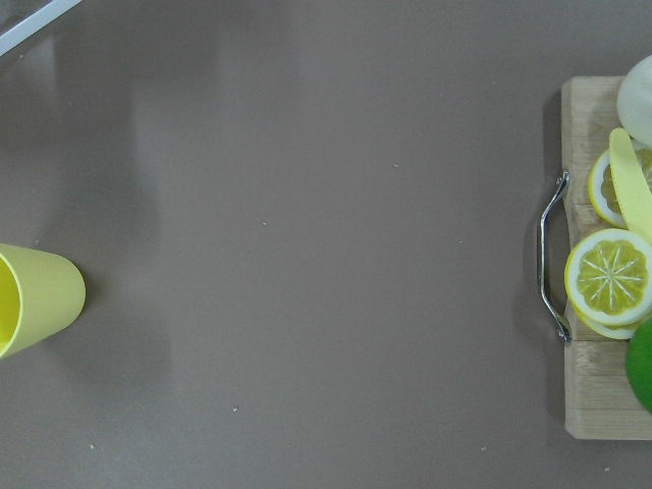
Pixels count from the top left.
I want to know how far point (271,34) is from the camera. Give it in cm.
about 33.6 centimetres
What's the camera's distance to point (170,340)? Give it in cm.
about 33.4 centimetres
What's the distance to point (326,285) from the camera position? Give it in cm.
about 32.9 centimetres
